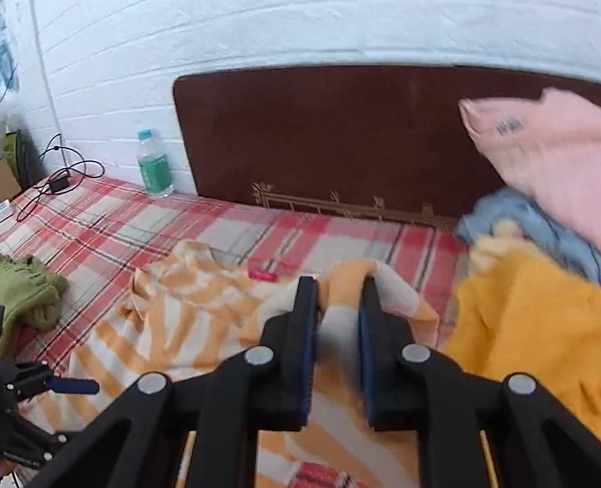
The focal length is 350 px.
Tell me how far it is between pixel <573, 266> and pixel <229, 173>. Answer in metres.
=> 0.568 metres
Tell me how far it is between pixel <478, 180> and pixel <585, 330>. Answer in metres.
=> 0.277 metres
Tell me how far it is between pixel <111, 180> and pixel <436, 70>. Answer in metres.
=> 0.864 metres
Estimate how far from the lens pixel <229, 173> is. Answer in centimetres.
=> 63.7 centimetres
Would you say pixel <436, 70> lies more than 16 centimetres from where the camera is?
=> yes
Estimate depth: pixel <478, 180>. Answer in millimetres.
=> 423 millimetres
